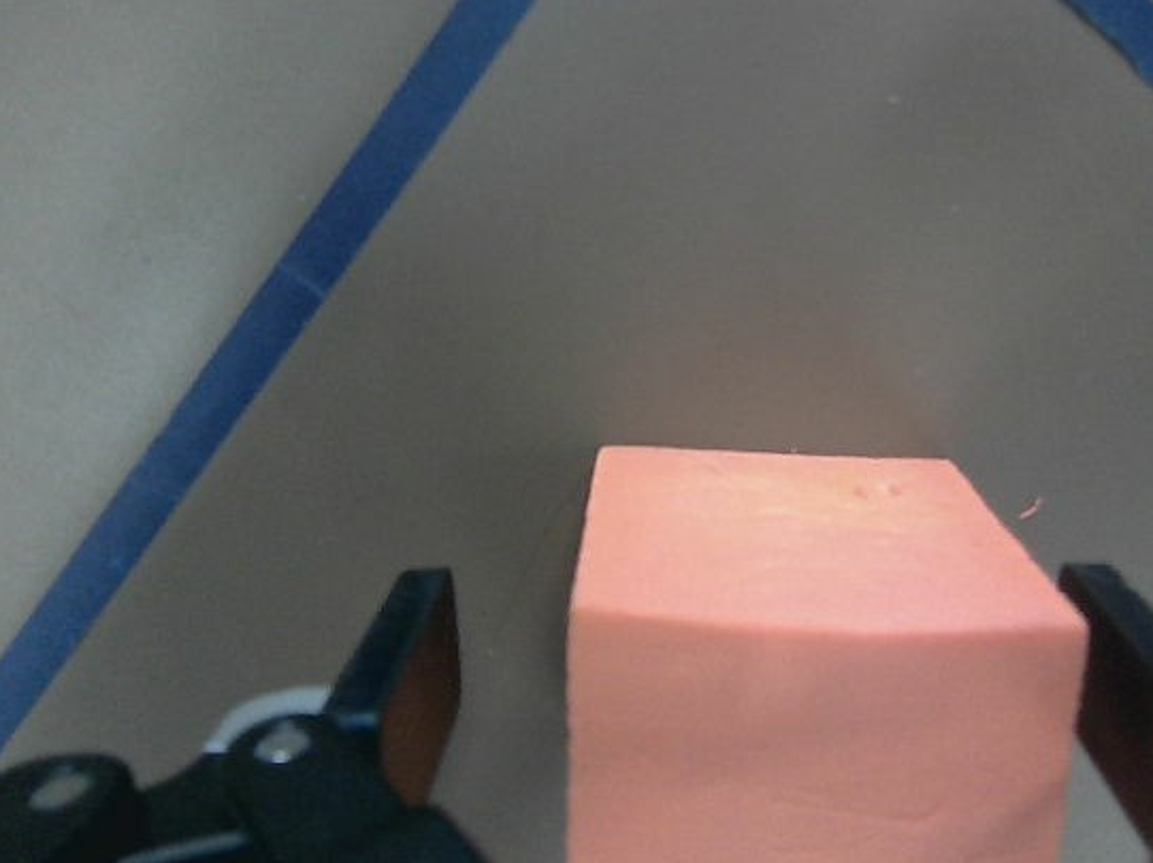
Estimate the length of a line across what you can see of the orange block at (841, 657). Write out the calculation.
Physical span: about 6.2 cm
Endpoints: (570, 657), (1083, 657)
Apparent span = 1083 - 570 = 513 px
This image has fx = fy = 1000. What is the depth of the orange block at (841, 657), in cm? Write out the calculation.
Depth = focal length * physical span / apparent span = 1000 * 6.2 / 513 = 12.1 cm
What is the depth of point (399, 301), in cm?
17.1
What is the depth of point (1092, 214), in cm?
16.9
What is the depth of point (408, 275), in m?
0.170
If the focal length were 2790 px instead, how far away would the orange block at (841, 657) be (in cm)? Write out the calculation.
Depth = focal length * physical span / apparent span = 2790 * 6.2 / 513 = 33.7 cm
